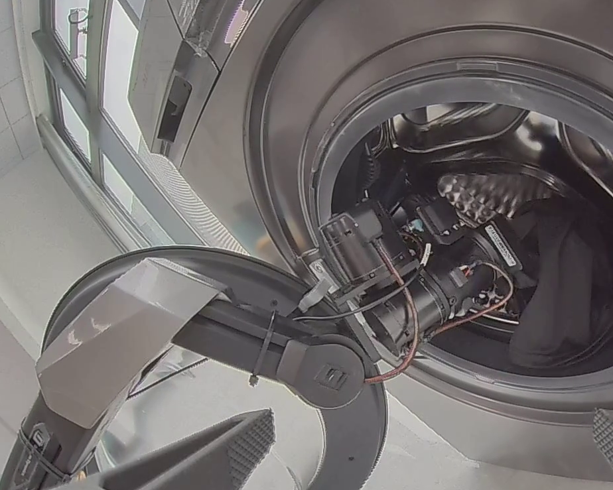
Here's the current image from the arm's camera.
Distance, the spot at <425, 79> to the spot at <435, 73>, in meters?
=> They're about 0.008 m apart.
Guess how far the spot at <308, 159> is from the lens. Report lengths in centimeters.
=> It's 28.0 cm away.
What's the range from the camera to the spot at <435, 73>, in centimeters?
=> I'd estimate 16.2 cm.
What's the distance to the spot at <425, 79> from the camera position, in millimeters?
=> Looks like 169 mm.
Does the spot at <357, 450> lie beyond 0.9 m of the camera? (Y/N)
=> N
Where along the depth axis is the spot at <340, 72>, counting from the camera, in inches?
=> 8.1 in.
